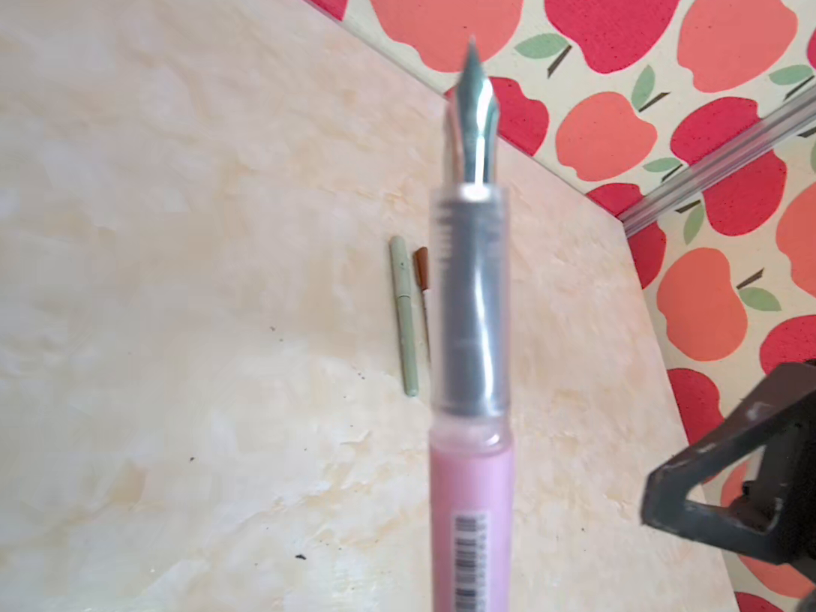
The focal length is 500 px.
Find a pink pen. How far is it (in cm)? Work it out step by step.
Location: (473, 472)
Edge pixels: (430, 433), (510, 433)
Size in the image = 510 - 430 = 80 px
Real size: about 1.0 cm
Depth = focal length * real size / size in the image = 500 * 1.0 / 80 = 6.2 cm
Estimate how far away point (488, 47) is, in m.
0.613
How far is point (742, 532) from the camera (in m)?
0.164
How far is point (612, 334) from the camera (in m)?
0.712
